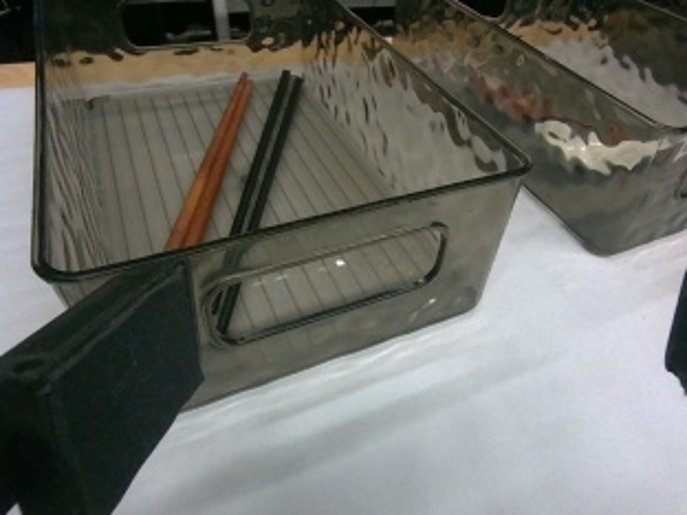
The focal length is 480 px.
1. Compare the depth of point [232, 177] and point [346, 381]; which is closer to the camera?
point [346, 381]
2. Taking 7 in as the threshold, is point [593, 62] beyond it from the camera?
yes
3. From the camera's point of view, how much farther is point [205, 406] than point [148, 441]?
4.2 in
